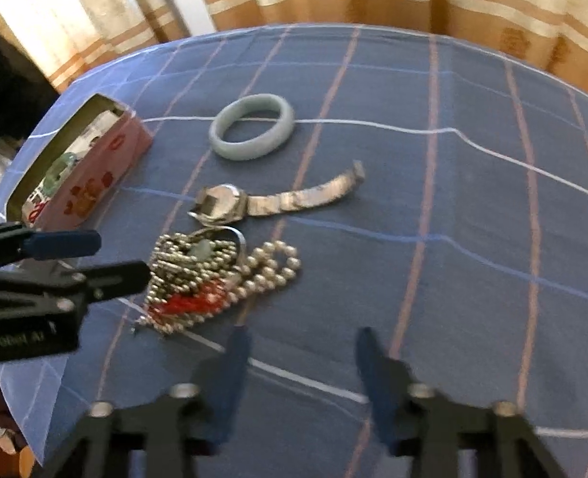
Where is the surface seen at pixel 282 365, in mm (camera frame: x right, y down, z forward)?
(-7, 68, 148)

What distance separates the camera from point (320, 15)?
545 mm

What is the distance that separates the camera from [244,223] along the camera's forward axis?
19.6cm

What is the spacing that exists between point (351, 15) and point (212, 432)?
75.5 cm

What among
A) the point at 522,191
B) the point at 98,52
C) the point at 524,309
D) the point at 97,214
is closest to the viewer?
the point at 524,309

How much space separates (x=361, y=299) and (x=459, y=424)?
0.324ft

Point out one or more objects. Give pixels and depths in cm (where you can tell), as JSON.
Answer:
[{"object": "jade pendant", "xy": [201, 250], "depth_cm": 17.8}, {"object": "silver watch", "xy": [258, 200], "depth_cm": 19.7}, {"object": "pale jade bangle", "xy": [253, 133]}, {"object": "pink tin box", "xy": [85, 182], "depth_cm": 22.8}]

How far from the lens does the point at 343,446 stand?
12.1 cm

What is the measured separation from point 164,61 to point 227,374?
0.450 meters

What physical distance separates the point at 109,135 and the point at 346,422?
294 mm

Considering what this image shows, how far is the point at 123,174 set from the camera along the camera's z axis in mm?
258

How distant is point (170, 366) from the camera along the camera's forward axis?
0.161m

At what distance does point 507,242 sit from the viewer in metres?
0.150

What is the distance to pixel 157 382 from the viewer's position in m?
0.157

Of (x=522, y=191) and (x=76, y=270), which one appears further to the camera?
(x=522, y=191)

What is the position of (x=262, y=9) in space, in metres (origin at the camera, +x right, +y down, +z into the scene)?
(-0.075, -0.535, 0.530)

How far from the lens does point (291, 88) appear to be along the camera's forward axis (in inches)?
10.00

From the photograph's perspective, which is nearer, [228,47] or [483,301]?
[483,301]
